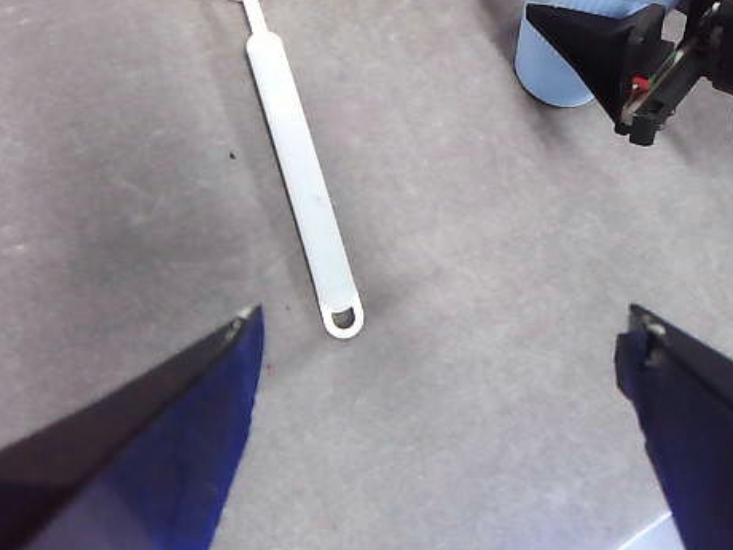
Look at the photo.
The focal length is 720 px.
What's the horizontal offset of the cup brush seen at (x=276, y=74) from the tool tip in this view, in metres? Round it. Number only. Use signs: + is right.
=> -0.09
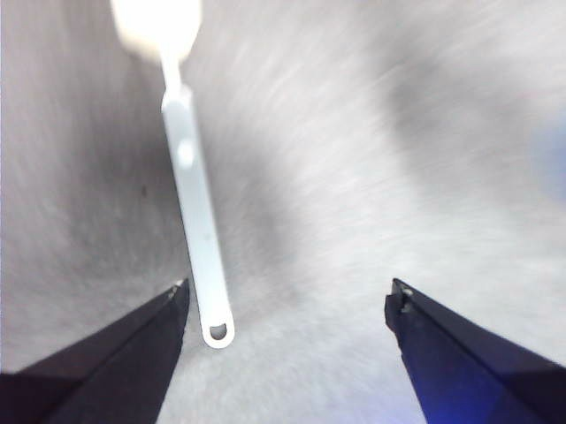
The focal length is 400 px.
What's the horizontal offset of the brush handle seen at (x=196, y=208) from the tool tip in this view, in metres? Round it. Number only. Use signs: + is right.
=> -0.06
